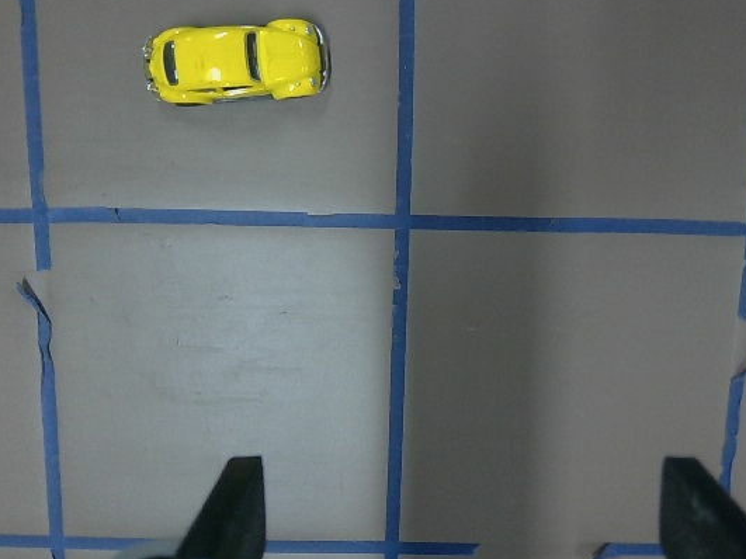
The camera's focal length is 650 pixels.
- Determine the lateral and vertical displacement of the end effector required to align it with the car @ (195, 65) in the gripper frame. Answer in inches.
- left by 5.5 in and up by 5.4 in
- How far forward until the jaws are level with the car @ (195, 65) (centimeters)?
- roughly 24.8 cm
